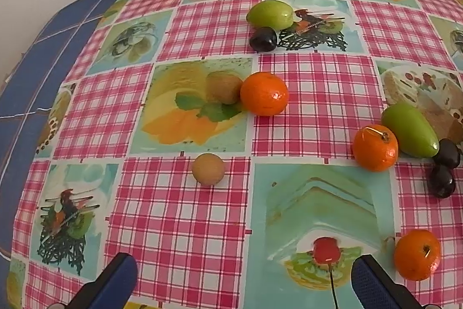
Quick check: width of the small brown fruit located at (208,168)? -> I'd say 2.6 cm.
how far the green mango located at (416,138) from the green round fruit located at (276,14) -> Around 19.3 cm, point to point.
Distance of the small brown fruit located at (208,168) from the lens? -> It's 19.6 cm away.
Any idea how wide the orange located at (264,94) is? -> About 4.0 cm across.
Guess how far the green round fruit located at (276,14) is from the lens. -> Close to 24.1 cm.
